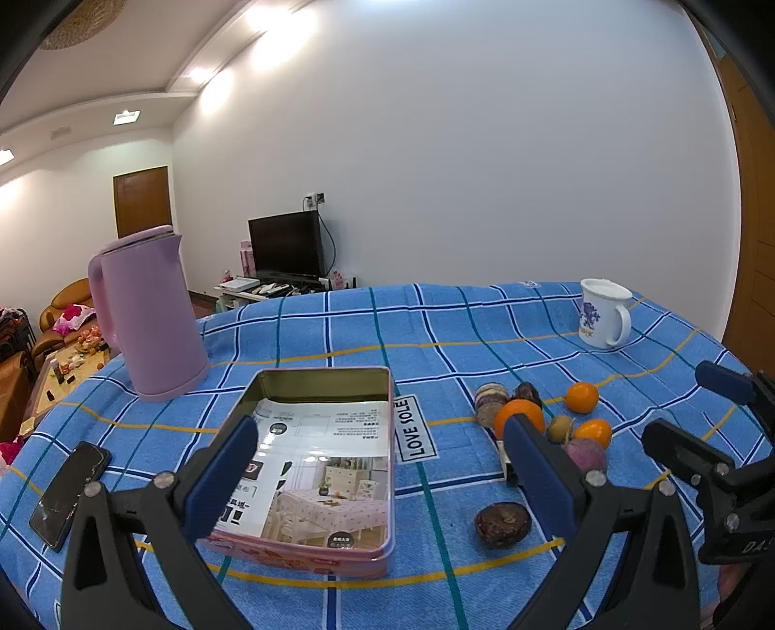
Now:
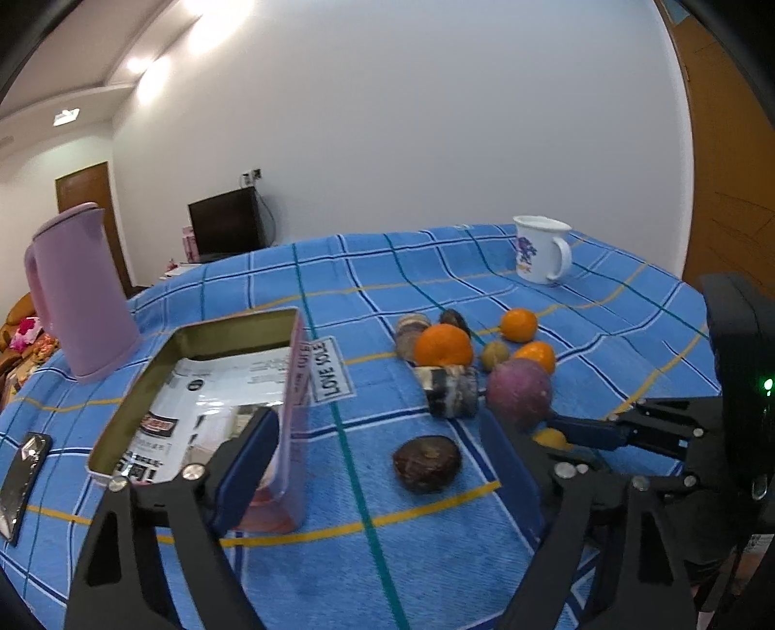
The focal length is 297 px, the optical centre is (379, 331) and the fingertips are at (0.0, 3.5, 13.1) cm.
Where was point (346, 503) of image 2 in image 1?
[431, 555]
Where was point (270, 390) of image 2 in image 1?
[357, 445]
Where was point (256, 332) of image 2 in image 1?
[342, 383]
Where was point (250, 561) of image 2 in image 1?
[341, 601]
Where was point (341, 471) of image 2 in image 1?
[427, 527]
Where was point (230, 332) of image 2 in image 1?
[316, 380]
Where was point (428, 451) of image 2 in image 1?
[506, 517]
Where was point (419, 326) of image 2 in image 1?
[499, 398]
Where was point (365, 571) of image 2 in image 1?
[444, 610]
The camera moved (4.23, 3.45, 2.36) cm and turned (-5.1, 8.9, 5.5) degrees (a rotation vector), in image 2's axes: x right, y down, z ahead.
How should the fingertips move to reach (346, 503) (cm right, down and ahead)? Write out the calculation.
Match in image 1: (431, 555)
Lens distortion: too large to triangulate
Estimated depth ≈ 15.0 cm
Right of the camera ≈ -1.9 cm
Down from the camera ≈ 10.0 cm
From the fingertips = (right, down, depth) - fingertips = (-1.9, 10.0, 15.0) - (0.0, 3.5, 13.1) = (-1.9, 6.5, 1.9) cm
Would closing now pinch that exact spot? no
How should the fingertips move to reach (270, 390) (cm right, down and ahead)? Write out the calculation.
Match in image 1: (357, 445)
Lens distortion: too large to triangulate
Estimated depth ≈ 24.1 cm
Right of the camera ≈ -9.4 cm
Down from the camera ≈ 5.1 cm
From the fingertips = (right, down, depth) - fingertips = (-9.4, 5.1, 24.1) - (0.0, 3.5, 13.1) = (-9.4, 1.6, 11.0) cm
Would closing now pinch that exact spot? no
